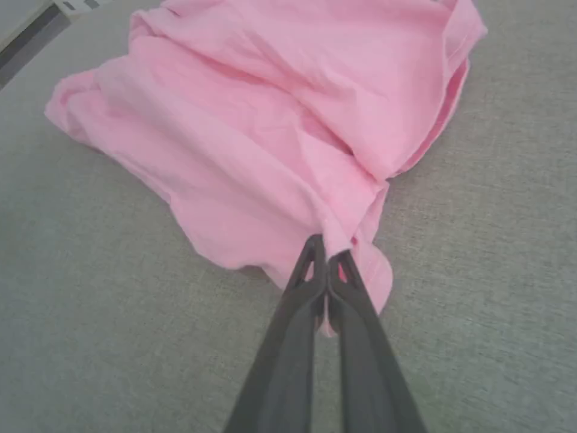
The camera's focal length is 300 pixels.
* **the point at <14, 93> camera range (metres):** 0.41
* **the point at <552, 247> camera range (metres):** 0.13
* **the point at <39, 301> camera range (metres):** 0.22
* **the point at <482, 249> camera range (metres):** 0.14
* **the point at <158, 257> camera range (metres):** 0.20
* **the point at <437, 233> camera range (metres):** 0.15
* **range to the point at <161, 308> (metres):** 0.18
